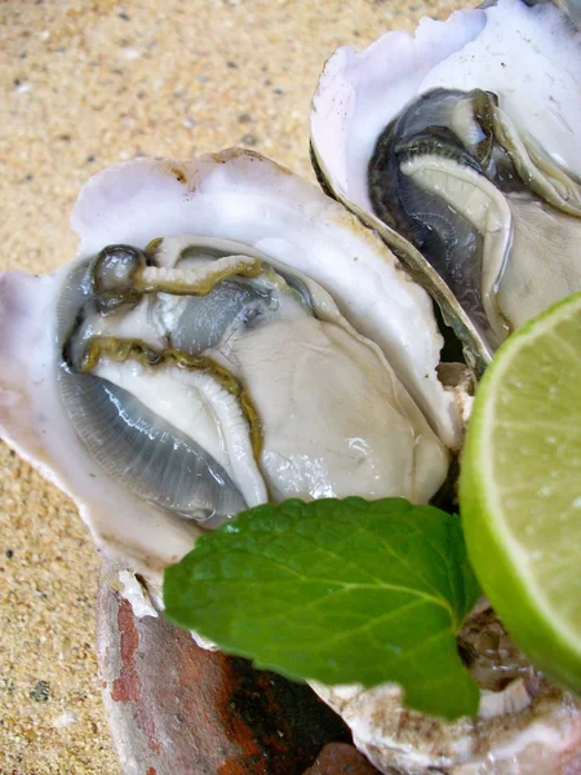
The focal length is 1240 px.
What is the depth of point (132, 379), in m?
0.200
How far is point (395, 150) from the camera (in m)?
0.240
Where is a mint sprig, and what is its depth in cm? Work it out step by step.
Location: (337, 596)
Edge pixels: (169, 567), (461, 619)
Size in the image = √((461 - 169)² + (619 - 567)²) = 297 px
True size ≈ 4.1 cm
Distance from the camera = focal length × true size / size in the image = 1240 × 4.1 / 297 = 17.1 cm
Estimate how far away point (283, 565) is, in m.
0.173
